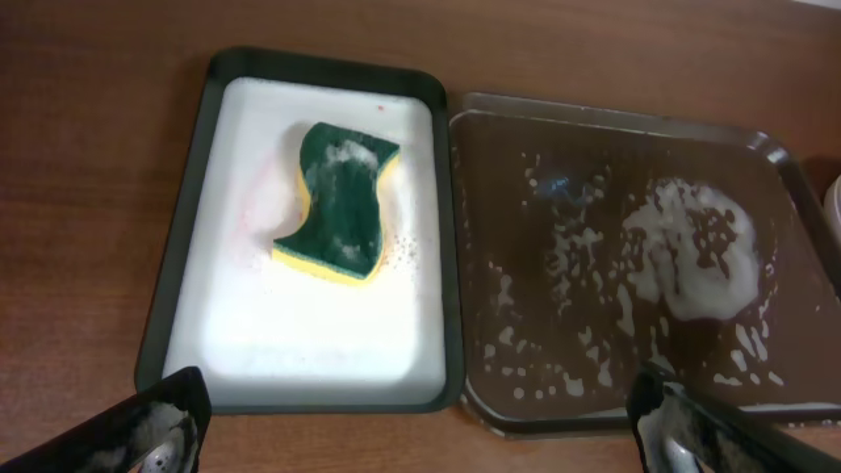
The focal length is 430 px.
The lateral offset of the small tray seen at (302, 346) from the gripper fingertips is 7.6 centimetres left.
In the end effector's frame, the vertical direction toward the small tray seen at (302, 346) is down.
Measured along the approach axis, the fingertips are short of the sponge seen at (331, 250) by 17.6 centimetres.
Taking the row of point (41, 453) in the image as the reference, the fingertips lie above it.
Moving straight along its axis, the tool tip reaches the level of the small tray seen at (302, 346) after 14.6 centimetres.
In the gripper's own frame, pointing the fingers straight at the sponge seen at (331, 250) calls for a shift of 5.8 centimetres left and 5.9 centimetres down.
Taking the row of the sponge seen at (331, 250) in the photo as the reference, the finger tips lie below it.
